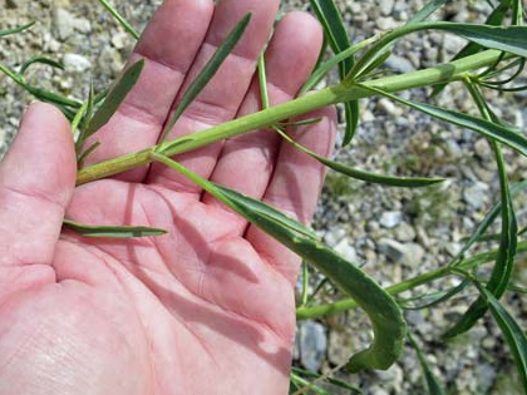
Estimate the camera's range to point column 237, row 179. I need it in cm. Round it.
~46 centimeters
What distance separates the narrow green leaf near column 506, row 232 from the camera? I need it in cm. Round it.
~39 centimeters
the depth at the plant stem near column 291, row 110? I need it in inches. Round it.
~16 inches
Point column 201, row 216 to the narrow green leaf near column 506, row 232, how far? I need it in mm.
~124 millimeters
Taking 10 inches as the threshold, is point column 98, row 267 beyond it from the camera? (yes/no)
Yes
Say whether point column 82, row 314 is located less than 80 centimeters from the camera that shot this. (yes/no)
Yes
